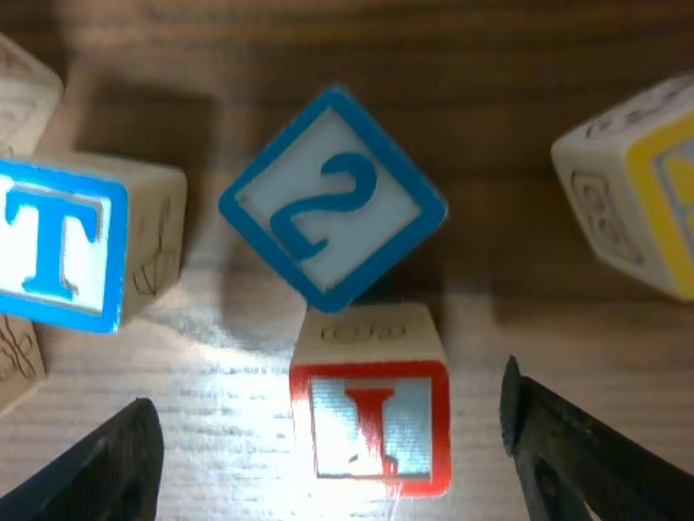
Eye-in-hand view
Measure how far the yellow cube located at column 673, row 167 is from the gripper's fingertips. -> Around 7.8 cm to the yellow cube located at column 673, row 167.
